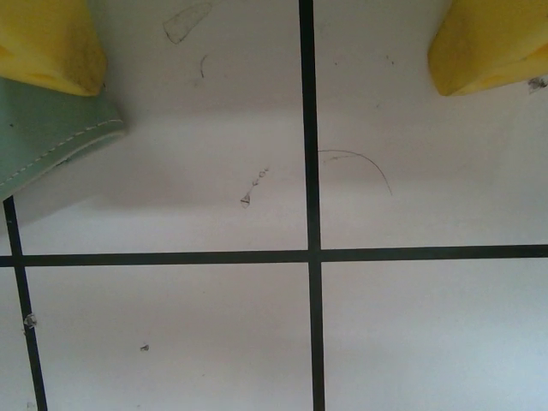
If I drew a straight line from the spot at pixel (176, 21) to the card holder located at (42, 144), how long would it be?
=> 5.1 centimeters
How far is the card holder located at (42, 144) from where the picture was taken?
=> 9.2 centimeters
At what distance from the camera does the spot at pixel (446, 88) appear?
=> 8.9 centimeters
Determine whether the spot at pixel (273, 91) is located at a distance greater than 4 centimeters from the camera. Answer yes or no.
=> Yes
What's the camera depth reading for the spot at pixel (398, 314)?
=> 10.5 centimeters
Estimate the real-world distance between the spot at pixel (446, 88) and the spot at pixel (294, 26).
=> 4.5 centimeters
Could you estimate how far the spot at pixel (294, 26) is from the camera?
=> 9.5 centimeters
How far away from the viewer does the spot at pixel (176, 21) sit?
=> 9.7 centimeters
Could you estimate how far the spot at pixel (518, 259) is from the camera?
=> 9.9 centimeters
